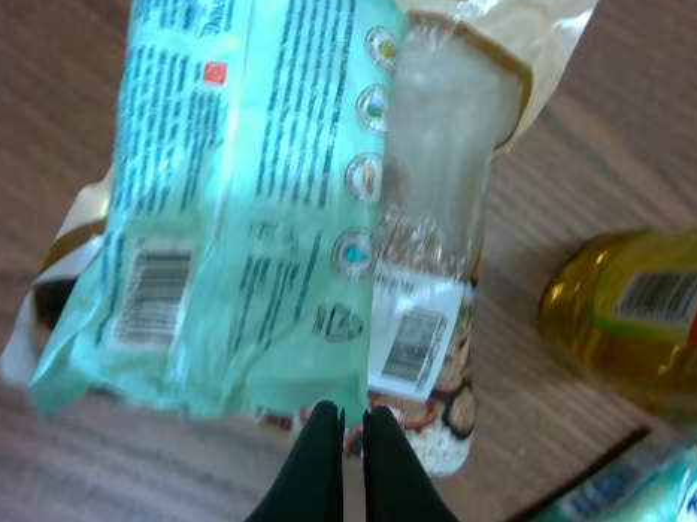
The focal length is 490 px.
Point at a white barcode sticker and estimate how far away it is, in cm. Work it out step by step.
Pixel: (151, 315)
Opposite edges: (143, 349), (167, 238)
Size in the image = sqrt((167 - 143)**2 + (349 - 238)**2) = 114 px
Real size ~ 2.7 cm
Distance from the camera = focal length * real size / size in the image = 490 * 2.7 / 114 = 11.6 cm
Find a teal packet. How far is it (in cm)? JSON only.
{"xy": [214, 321], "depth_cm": 11.6}
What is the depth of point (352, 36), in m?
0.122
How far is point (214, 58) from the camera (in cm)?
11.7
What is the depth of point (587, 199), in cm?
18.6
